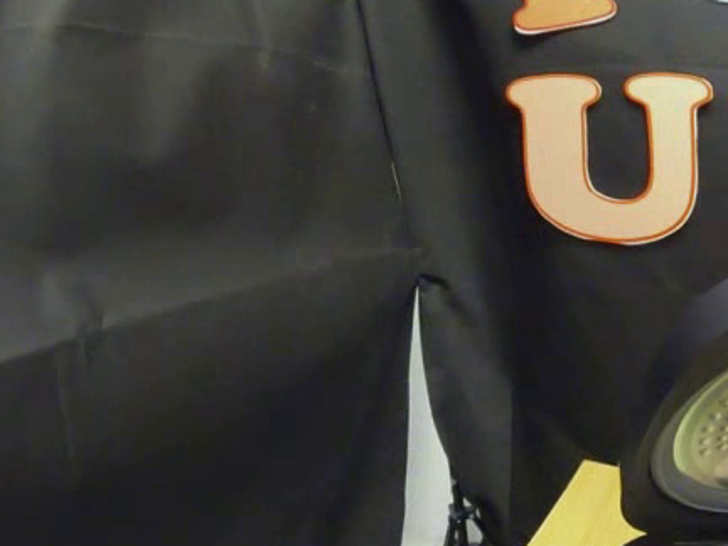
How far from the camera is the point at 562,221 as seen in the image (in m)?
0.867

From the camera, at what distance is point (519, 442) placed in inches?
41.38

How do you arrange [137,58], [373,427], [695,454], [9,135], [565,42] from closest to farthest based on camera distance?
1. [695,454]
2. [9,135]
3. [137,58]
4. [565,42]
5. [373,427]

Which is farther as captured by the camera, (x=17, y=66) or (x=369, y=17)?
(x=369, y=17)

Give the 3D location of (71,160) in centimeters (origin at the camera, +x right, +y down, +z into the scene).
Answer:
(-30.3, -14.9, 50.1)

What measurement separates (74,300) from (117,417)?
0.482 feet

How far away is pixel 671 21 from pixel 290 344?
2.737 ft

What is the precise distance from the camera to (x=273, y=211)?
766 mm

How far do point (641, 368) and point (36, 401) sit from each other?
2.796ft

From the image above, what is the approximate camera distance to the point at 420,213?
1047 millimetres

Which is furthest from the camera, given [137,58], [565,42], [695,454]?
[565,42]

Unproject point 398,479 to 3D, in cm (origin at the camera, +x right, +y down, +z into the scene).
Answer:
(7.8, 52.8, 113.5)

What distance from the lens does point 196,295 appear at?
62.2 cm

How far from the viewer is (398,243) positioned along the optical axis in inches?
40.96

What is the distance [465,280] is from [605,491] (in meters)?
0.528

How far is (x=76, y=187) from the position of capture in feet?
1.655

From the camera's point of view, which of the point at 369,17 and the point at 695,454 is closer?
the point at 695,454

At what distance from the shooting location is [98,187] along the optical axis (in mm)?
528

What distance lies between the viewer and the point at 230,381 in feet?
2.145

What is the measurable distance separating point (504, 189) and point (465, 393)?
18.65 inches

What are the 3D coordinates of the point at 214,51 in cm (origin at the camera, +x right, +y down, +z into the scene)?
(-20.8, -36.7, 69.2)

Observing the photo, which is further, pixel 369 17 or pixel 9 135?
pixel 369 17

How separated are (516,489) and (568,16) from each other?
1104 mm
